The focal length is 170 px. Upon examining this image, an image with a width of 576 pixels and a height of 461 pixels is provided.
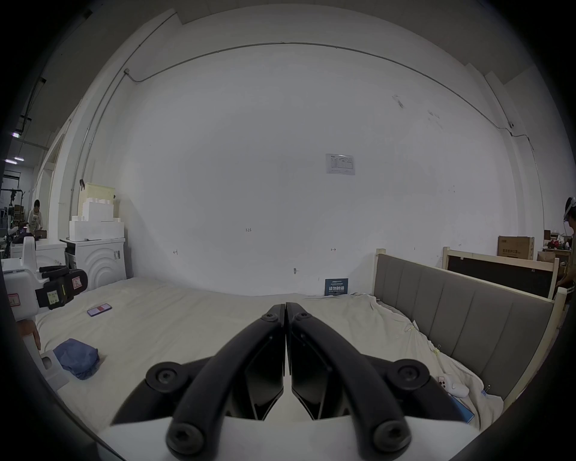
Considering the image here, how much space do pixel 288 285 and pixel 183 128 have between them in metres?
1.663

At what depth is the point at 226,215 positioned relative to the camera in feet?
3.957

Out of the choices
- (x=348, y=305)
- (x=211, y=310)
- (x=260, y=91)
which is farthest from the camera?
(x=260, y=91)

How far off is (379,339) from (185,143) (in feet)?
6.231

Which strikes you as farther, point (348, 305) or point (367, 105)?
point (367, 105)

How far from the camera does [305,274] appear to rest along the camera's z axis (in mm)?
1205

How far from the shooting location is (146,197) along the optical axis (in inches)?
47.70

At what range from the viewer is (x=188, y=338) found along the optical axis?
541mm

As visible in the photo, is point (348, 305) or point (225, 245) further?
point (225, 245)

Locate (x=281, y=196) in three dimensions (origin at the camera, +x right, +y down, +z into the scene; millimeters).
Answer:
(-52, -247, 1204)

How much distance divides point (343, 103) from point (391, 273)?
1.435 metres

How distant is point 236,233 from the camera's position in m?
1.207

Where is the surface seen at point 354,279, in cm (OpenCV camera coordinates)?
(49.9, 37.1, 120.3)

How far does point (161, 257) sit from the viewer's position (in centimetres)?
121.3

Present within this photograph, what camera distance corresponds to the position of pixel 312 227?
1205 mm

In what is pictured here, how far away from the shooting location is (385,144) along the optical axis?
1.197m

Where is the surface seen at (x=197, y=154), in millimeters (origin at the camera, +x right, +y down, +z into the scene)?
(-754, -638, 1201)

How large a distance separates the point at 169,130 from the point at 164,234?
101.0 cm

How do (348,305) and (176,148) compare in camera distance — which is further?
(176,148)

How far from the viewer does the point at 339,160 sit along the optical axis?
120.0 centimetres

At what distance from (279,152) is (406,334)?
1367 millimetres

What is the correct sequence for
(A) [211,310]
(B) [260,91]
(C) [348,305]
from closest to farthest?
(A) [211,310]
(C) [348,305]
(B) [260,91]

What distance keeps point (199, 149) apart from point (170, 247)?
0.861m
